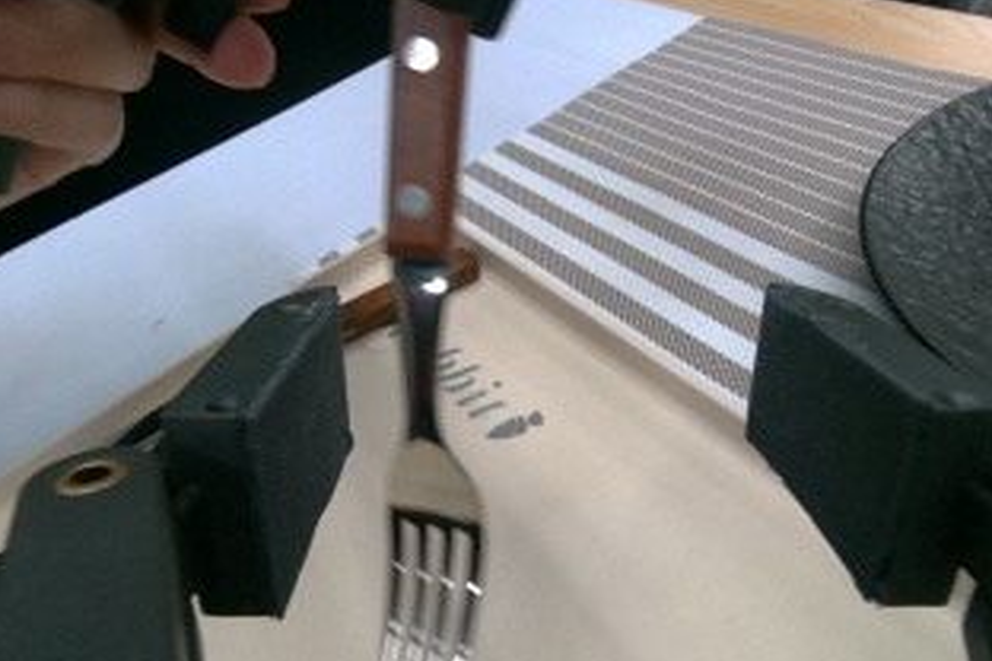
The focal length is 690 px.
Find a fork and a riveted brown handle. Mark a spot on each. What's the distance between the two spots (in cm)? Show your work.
Fork: at (434, 494), depth: about 15.3 cm
Riveted brown handle: at (430, 30), depth: about 12.2 cm
Difference across the image: about 8.9 cm
Depth difference = 15.3 - 12.2 = 3.1 cm
Straight-line distance = sqrt(difference across the image^2 + depth difference^2) = sqrt(8.9^2 + 3.1^2) = 9.4 cm
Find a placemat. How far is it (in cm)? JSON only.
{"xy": [669, 198], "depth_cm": 31.3}
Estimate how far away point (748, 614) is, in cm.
18.1
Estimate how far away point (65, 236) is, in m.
0.411
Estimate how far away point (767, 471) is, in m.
0.207
